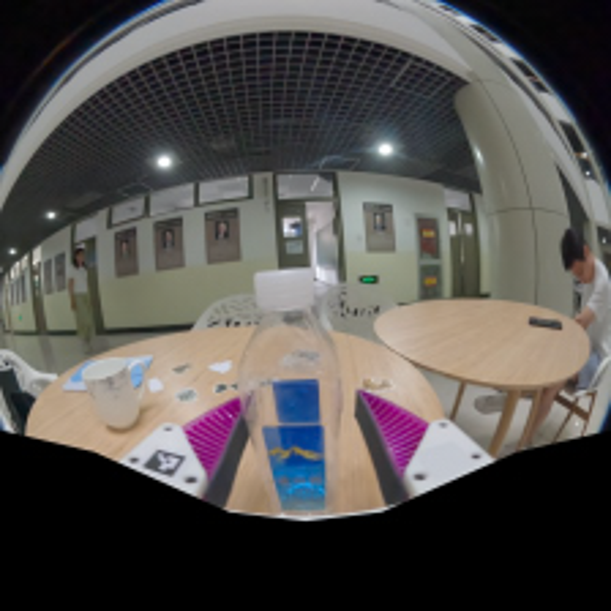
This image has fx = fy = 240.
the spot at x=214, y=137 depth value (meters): 2.1
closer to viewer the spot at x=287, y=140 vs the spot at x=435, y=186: spot at x=287, y=140
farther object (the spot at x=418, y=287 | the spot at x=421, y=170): spot at x=418, y=287
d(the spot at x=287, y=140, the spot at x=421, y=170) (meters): 2.5
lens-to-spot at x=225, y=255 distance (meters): 3.8
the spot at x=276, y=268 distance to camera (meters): 4.0
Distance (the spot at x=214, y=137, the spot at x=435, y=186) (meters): 4.3
